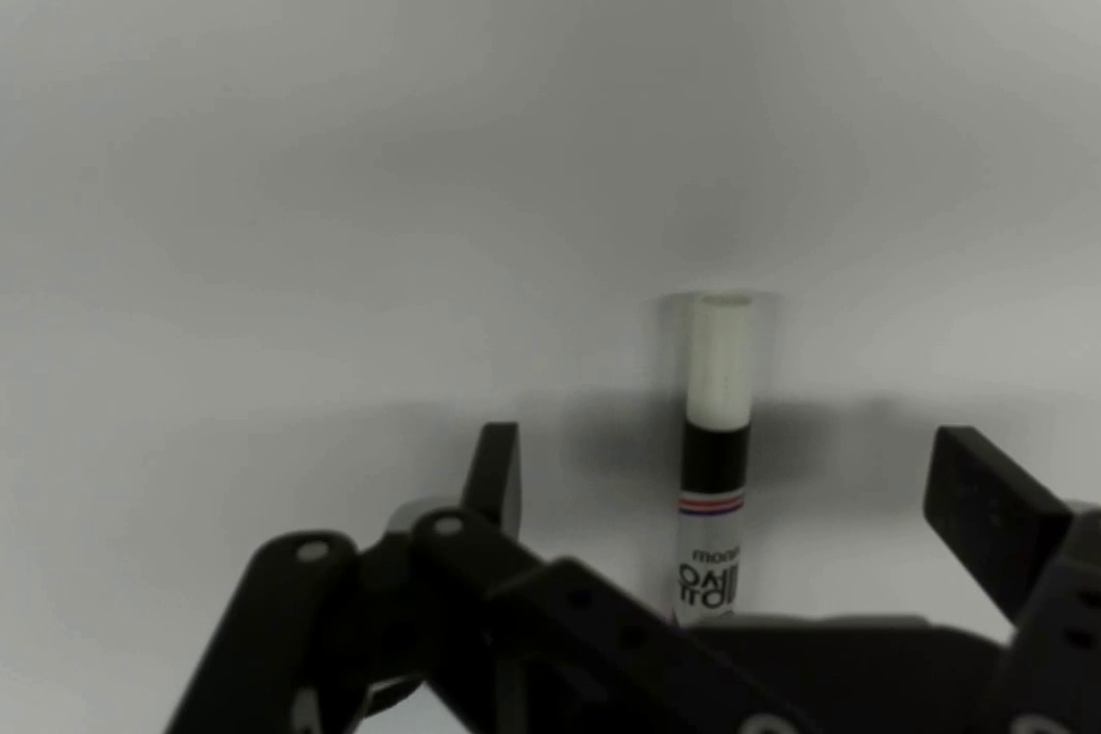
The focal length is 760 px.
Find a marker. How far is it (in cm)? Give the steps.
Pixel: (718, 409)
Edge pixels: (682, 457), (746, 462)
Apparent span = sqrt((746 - 682)**2 + (462 - 457)**2) = 64 px
Real span ~ 1.4 cm
Depth = focal length * real span / apparent span = 760 * 1.4 / 64 = 16.6 cm
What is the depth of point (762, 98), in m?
0.160
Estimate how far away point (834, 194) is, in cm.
16.8
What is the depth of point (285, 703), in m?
0.081
